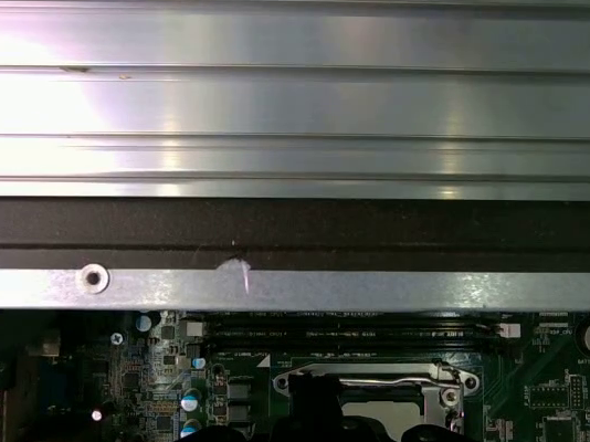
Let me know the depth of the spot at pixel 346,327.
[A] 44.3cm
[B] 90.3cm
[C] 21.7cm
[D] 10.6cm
[C] 21.7cm
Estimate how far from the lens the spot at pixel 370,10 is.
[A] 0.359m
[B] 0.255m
[B] 0.255m
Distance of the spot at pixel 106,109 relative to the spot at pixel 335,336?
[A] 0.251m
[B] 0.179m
[B] 0.179m
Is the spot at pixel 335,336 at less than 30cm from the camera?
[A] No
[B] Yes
[B] Yes
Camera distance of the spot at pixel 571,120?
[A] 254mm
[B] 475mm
[A] 254mm
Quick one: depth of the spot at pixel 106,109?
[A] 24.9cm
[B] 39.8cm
[A] 24.9cm
